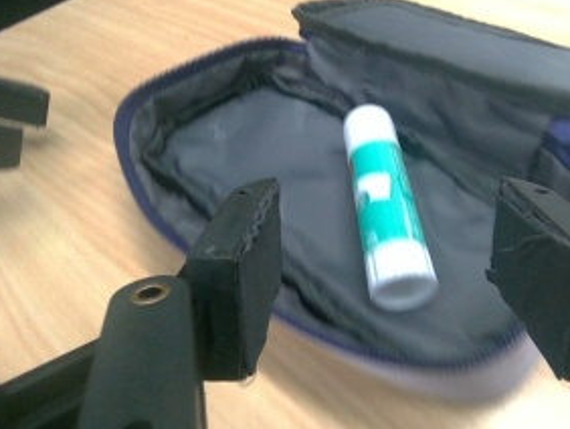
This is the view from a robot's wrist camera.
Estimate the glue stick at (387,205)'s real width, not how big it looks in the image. About 0.024 m
